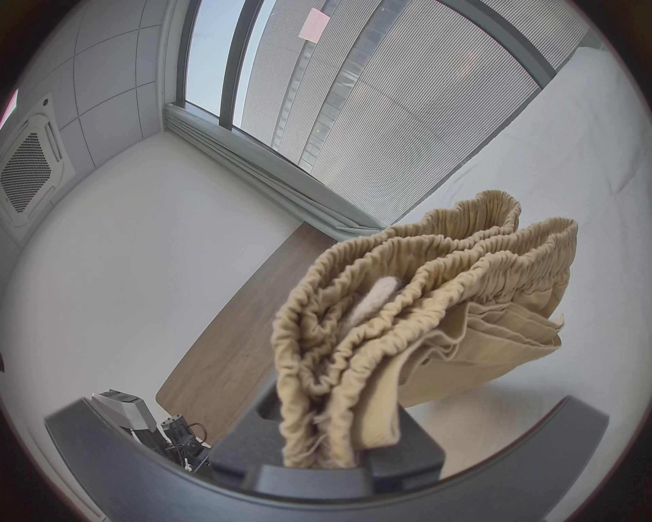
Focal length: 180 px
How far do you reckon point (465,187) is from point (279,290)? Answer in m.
1.025 metres.
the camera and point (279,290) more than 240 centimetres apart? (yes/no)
No.
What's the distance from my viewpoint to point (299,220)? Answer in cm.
133.5 centimetres.
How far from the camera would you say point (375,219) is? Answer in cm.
111.5 centimetres.
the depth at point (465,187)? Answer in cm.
51.2 centimetres.
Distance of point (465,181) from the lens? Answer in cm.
53.0 centimetres.
